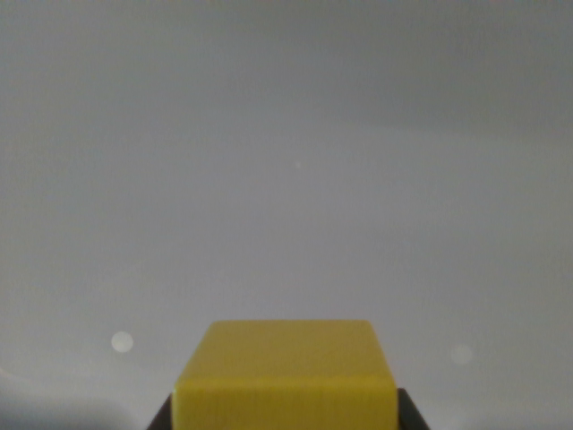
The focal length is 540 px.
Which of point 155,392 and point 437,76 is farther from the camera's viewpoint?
point 155,392

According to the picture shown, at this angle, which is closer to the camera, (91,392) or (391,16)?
(391,16)

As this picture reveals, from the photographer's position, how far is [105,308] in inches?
16.12

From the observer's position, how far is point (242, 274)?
40.2cm

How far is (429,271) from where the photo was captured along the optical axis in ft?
1.295

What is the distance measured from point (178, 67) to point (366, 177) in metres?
0.157

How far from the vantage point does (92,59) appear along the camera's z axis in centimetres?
39.8

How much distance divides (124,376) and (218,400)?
0.339 metres

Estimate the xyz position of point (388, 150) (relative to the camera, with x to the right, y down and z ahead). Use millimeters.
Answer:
(70, -50, 391)

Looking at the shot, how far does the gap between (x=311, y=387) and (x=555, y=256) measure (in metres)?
0.340

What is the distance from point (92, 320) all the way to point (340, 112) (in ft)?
0.783

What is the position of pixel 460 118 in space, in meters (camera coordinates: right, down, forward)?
(0.120, -0.072, 0.387)

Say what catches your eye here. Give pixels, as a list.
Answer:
- yellow cube (286, 376)

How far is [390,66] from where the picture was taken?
0.387m

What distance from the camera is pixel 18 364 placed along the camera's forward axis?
41.6 centimetres

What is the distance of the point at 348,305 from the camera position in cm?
39.9

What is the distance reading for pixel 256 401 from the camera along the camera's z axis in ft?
0.338
